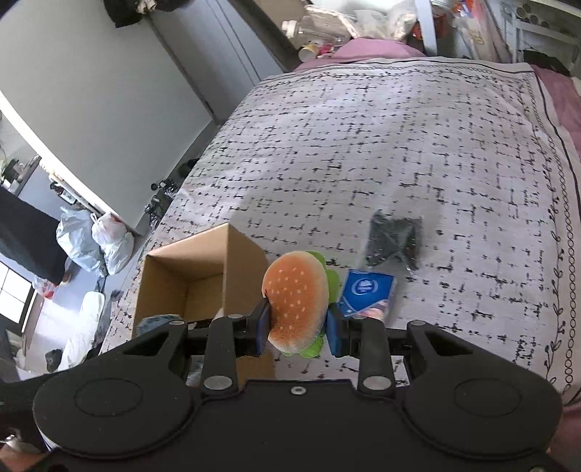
**Question:** What is the direct line distance between the surface at (364, 22) and the surface at (207, 210)? Give it in inches. Reply in plain English.
**Answer:** 30.2 in or so.

**Question:** Distance, the surface at (157, 53) to the blue tissue pack near (367, 292)? Give it in inches. Reply in plain English.
**Answer:** About 68.7 in apart.

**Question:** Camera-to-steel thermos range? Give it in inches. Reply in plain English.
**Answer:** I'd need a view that shows the steel thermos, and this one doesn't.

**Question:** Estimate how far from the lens the surface at (155, 206) is. Give it in inches. Reply in plain English.
**Answer:** Somewhere near 49.9 in.

**Question:** Which is further into the scene, the surface at (106, 317) or the black packet? Reply in plain English.
**Answer:** The more distant is the surface at (106, 317).

**Question:** The surface at (184, 141) or the box near (203, 261), farther from camera? Reply in plain English.
**Answer:** The surface at (184, 141).

